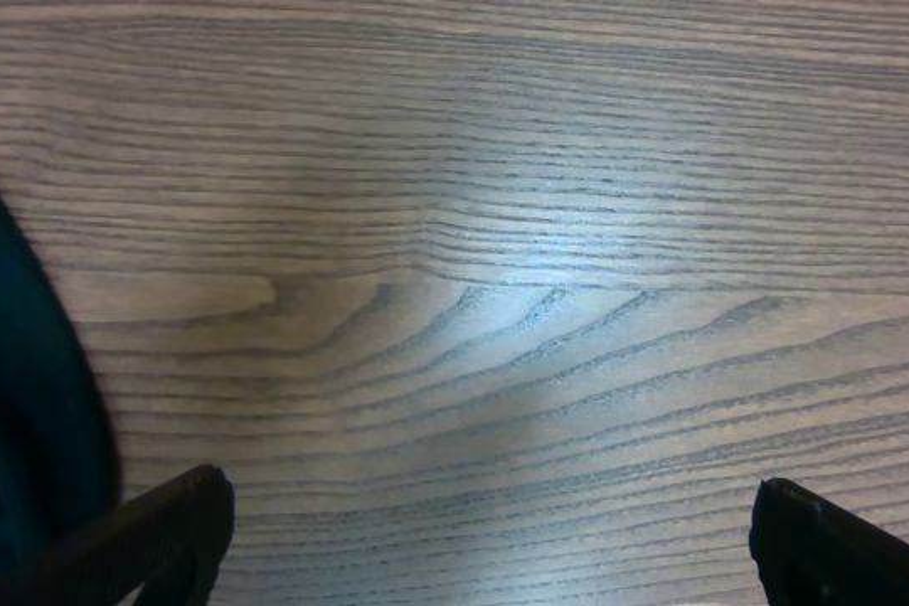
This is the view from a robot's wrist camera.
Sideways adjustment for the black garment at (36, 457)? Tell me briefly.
From here, 0.136 metres left.
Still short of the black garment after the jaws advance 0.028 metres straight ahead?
yes
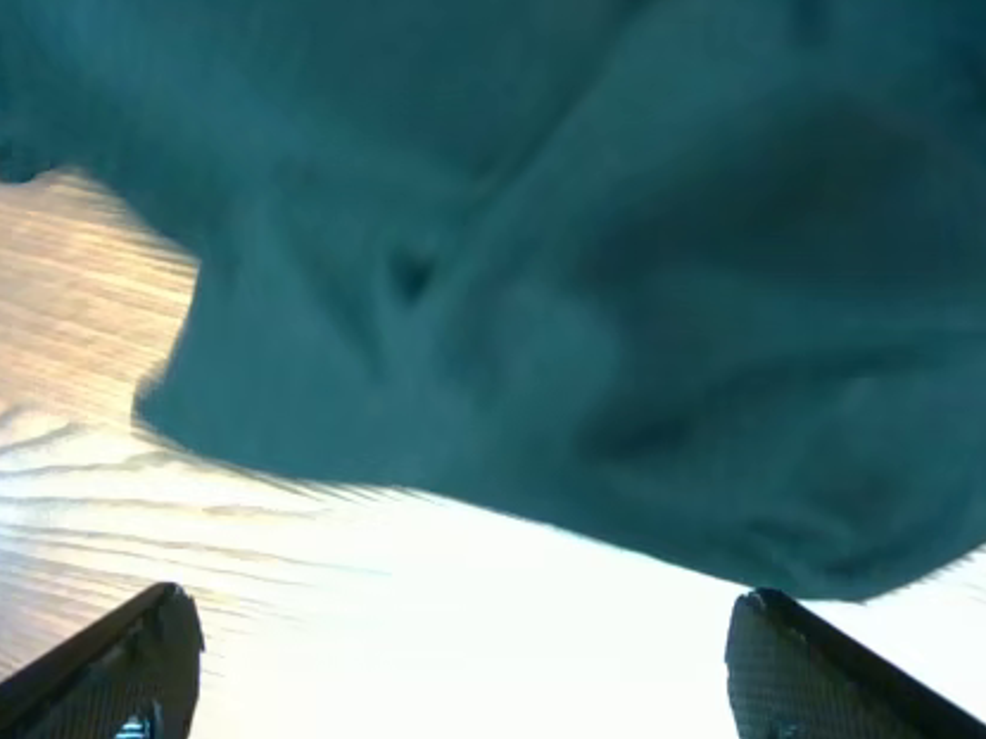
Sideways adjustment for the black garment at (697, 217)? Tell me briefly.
From here, 0.065 metres right.
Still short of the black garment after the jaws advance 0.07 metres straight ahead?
yes
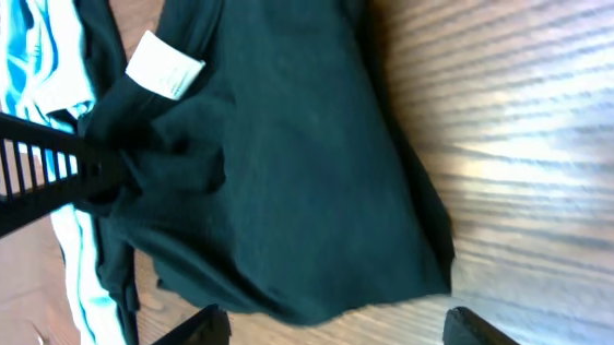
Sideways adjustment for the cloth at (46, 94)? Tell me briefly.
From here, 0.317 metres left.
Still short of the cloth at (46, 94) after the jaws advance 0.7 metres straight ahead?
no
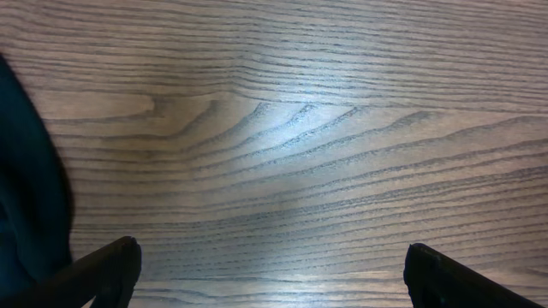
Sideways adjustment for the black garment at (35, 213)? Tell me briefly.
From here, 0.130 metres left.
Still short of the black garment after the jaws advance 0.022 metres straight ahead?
yes
